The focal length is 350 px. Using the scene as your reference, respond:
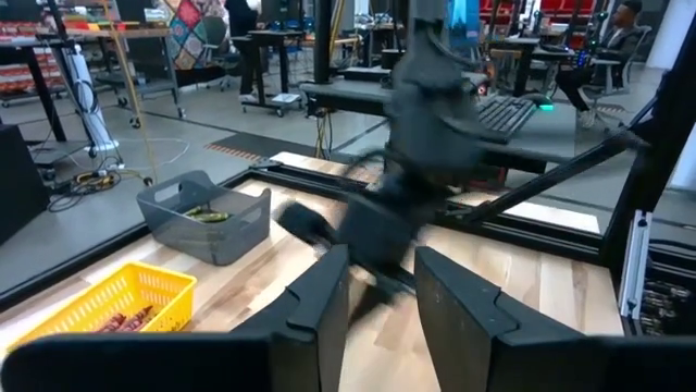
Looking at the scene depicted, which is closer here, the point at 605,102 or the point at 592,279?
the point at 592,279

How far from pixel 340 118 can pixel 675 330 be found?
12.986ft

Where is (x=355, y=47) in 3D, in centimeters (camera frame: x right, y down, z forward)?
(5.6, -211.7, 490.6)

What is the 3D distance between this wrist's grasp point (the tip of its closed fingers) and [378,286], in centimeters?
19.0

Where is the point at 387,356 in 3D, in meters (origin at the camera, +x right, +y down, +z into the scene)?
(0.042, 0.182, 0.406)

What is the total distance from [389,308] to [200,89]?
19.495ft

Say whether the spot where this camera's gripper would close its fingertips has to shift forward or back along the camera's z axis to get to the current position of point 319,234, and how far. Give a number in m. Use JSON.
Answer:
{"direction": "forward", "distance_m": 0.212}

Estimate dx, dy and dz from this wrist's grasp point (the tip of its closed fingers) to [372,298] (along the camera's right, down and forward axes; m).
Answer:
(0.008, 0.064, 0.185)

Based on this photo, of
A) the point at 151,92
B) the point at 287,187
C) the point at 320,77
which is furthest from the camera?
the point at 151,92

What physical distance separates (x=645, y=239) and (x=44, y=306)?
2.708 feet

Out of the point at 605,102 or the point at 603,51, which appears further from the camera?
the point at 605,102

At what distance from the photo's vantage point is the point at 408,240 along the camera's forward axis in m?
0.297

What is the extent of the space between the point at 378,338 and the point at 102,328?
1.099ft

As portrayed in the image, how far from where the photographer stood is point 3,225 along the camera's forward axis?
6.605 ft

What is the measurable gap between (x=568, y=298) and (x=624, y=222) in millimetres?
145

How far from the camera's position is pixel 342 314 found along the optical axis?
80 millimetres

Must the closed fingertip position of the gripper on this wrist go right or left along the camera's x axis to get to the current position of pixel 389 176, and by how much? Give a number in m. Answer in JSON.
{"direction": "right", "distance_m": 0.024}

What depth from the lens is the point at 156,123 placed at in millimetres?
4084

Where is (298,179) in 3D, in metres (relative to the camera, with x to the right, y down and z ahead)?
(-0.118, -0.045, 0.796)

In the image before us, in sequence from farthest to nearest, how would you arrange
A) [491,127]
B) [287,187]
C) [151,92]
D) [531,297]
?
1. [151,92]
2. [491,127]
3. [287,187]
4. [531,297]

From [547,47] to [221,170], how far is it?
10.726 ft

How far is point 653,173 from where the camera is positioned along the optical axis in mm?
470

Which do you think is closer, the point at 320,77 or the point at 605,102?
the point at 320,77

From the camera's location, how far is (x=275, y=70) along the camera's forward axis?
500.5 cm

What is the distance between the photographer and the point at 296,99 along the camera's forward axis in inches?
179.41

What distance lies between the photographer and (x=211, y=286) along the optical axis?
19.90 inches

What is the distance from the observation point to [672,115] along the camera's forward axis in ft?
1.431
